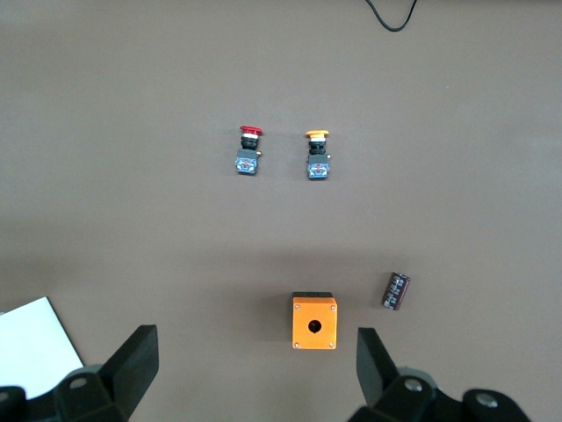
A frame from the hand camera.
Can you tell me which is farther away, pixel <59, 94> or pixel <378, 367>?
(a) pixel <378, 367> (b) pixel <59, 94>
b
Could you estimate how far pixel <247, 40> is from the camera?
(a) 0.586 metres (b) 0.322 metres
a
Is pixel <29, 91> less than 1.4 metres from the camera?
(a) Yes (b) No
a
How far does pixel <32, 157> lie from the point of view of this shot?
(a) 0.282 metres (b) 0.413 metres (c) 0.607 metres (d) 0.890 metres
c
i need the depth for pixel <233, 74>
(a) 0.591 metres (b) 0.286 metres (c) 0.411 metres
a
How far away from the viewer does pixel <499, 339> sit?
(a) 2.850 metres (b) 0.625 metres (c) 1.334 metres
b
